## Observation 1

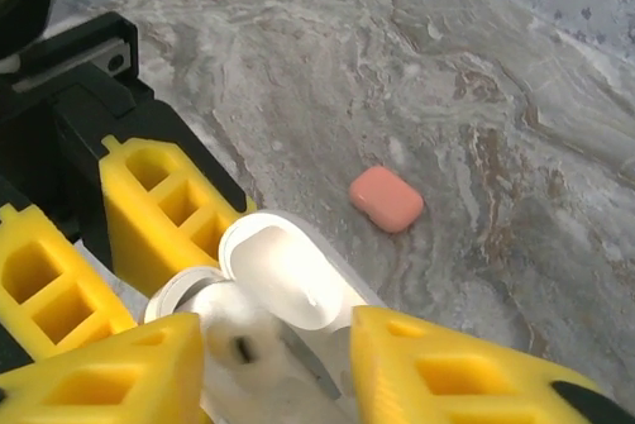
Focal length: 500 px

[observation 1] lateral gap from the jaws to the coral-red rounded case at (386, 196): right 9 centimetres
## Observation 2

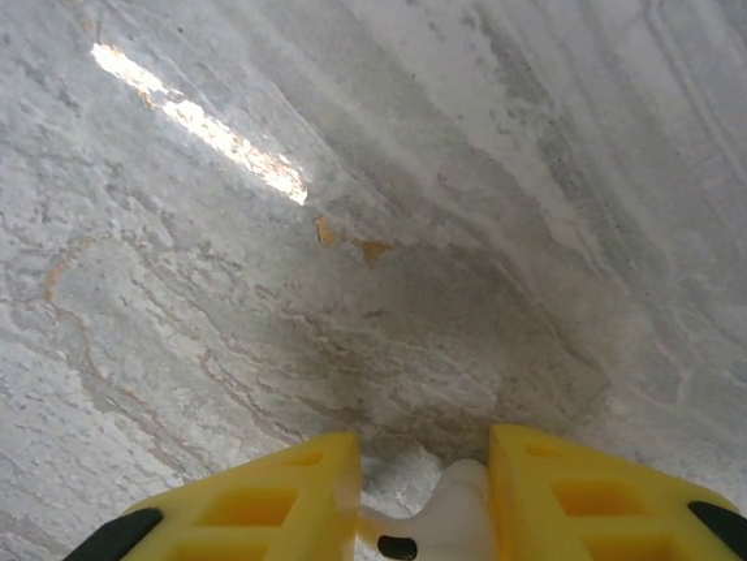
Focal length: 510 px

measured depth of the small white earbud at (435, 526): 8 centimetres
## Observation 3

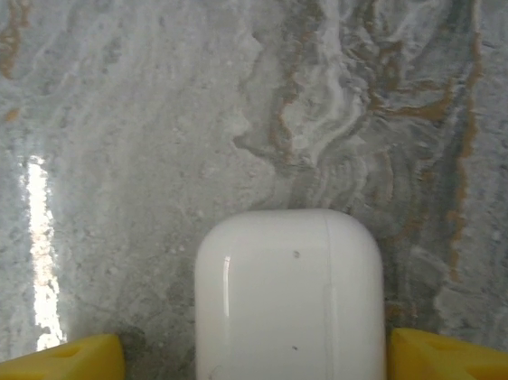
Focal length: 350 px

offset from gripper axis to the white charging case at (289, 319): right 1 centimetre, then up 2 centimetres
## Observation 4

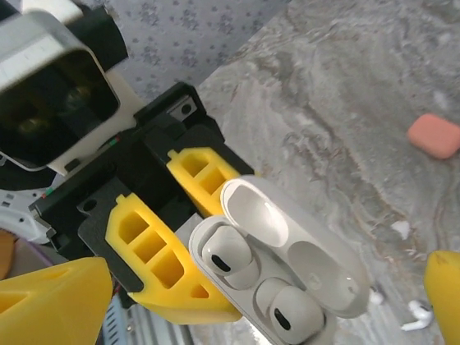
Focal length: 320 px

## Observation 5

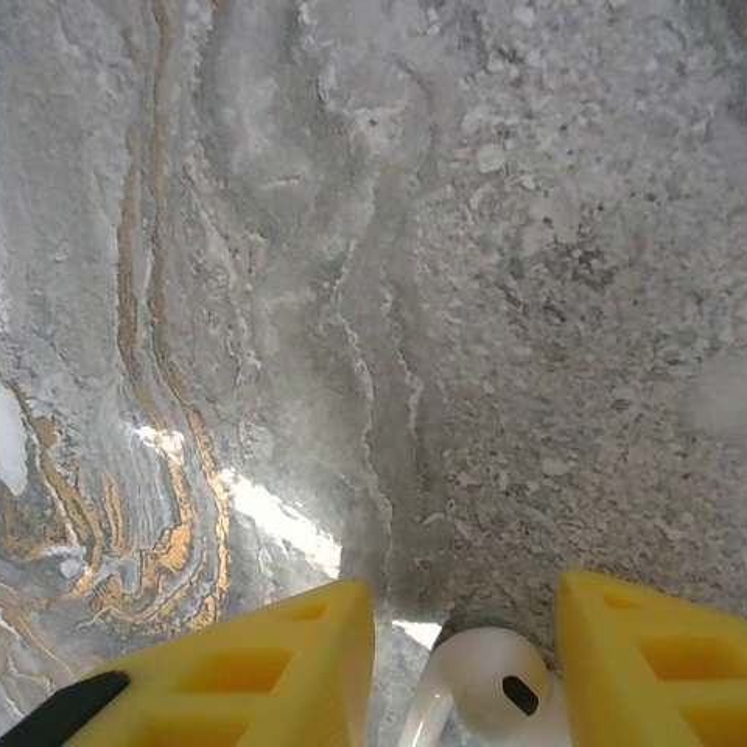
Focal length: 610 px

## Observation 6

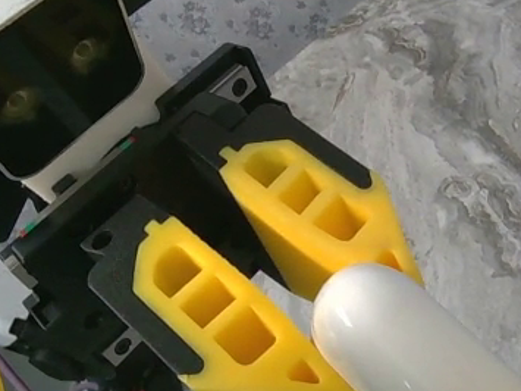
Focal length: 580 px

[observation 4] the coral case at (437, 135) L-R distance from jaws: right 20 centimetres
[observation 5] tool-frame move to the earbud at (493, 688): right 0 centimetres, then down 1 centimetre, then back 1 centimetre
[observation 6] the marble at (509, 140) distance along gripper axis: 36 centimetres
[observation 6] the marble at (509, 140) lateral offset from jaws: right 19 centimetres
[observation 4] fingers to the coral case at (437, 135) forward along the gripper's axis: 27 centimetres
